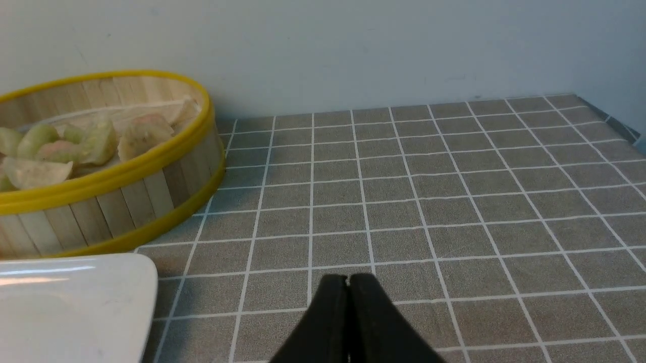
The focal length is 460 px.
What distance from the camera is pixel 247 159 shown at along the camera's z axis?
495 millimetres

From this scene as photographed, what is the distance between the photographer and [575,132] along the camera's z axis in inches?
19.11

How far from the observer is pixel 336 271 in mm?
345

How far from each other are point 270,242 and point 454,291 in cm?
15.1

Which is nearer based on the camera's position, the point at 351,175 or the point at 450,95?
the point at 351,175

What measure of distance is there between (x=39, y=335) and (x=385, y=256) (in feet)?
0.817

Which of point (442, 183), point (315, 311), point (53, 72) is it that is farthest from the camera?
point (53, 72)

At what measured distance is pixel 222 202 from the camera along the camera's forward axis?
0.433 meters

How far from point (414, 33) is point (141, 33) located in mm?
310

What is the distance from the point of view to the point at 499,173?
43.6 cm

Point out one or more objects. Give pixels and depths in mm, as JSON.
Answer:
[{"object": "basket", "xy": [126, 196], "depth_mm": 364}]

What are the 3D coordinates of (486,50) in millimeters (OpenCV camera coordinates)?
(182, -165, 543)

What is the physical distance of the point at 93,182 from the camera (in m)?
0.345

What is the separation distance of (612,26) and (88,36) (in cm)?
59.9

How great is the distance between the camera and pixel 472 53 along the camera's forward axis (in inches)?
21.47

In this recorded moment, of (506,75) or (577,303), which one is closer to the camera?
(577,303)

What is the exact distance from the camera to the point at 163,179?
38.3 centimetres

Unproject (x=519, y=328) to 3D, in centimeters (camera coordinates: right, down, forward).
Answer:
(11.8, 8.8, 29.1)
